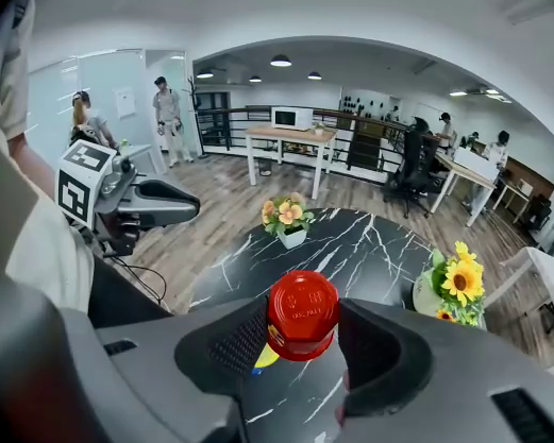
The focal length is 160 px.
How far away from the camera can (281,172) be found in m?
2.662

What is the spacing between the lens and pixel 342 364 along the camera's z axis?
229mm

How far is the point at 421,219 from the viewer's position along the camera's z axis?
1629 mm

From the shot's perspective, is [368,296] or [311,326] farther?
[368,296]

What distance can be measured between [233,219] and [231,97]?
4286mm

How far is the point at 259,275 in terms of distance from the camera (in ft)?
1.321

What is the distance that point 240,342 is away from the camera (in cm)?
7.0

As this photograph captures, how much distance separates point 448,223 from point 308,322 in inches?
110.59

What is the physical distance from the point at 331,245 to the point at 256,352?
16.63 inches

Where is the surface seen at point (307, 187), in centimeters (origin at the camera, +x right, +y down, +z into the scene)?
(44.1, -49.6, 225.8)

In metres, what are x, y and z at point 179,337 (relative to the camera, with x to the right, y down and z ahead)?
(-0.036, 0.041, 0.047)

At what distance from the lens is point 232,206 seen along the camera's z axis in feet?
6.398

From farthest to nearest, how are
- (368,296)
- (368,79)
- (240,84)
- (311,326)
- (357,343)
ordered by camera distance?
(240,84), (368,79), (368,296), (311,326), (357,343)

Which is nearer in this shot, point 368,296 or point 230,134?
point 368,296

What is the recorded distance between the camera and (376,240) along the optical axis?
18.29 inches

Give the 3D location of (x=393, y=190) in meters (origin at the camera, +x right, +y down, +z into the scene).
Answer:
(1.793, -0.487, 2.050)

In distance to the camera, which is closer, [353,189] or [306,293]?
[306,293]

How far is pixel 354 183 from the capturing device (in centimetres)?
237.0

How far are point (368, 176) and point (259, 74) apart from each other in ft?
12.692

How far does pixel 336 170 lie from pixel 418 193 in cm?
139.6

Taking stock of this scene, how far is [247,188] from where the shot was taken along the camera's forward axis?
228.5cm

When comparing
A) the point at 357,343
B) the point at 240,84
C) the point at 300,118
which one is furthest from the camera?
the point at 240,84

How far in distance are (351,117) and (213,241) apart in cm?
270.3
